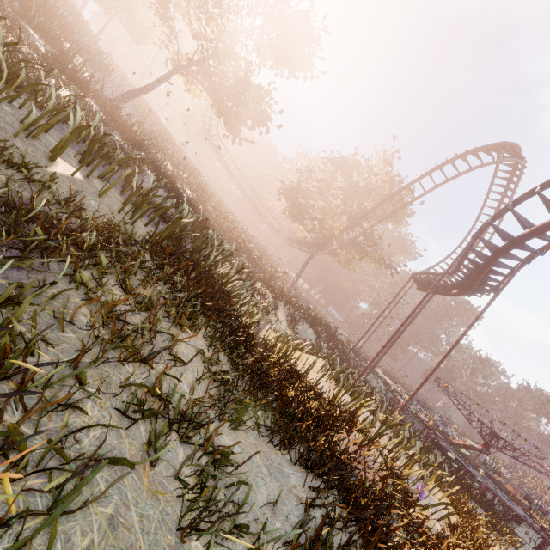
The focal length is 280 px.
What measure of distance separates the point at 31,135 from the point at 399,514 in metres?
10.4

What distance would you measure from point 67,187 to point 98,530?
5.07 meters

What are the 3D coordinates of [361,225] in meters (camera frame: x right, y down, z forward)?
(8.70, -4.98, 27.69)

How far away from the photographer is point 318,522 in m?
3.50

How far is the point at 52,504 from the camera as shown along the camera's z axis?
130 cm

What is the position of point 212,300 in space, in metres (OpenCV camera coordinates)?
(-1.38, 0.56, 6.11)

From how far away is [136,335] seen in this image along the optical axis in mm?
2916

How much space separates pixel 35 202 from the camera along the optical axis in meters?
3.00

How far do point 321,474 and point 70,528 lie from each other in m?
3.94

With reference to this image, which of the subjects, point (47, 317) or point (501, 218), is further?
point (501, 218)

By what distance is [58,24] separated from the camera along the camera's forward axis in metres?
20.2

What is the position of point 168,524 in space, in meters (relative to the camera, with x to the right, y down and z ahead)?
(-0.73, 1.71, 1.89)

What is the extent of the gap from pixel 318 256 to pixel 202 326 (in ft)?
237

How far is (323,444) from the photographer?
16.3 ft

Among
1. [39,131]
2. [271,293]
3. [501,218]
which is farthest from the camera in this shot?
[501,218]

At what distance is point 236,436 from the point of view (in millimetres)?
3871

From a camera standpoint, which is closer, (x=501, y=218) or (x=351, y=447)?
(x=351, y=447)

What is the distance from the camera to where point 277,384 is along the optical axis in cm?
643

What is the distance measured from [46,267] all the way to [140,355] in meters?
1.23

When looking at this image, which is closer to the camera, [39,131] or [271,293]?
[39,131]

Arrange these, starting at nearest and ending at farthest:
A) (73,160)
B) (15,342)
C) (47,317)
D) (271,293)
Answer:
(15,342)
(47,317)
(73,160)
(271,293)

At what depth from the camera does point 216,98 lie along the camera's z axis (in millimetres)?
19438

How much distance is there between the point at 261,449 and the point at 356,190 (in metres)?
28.4
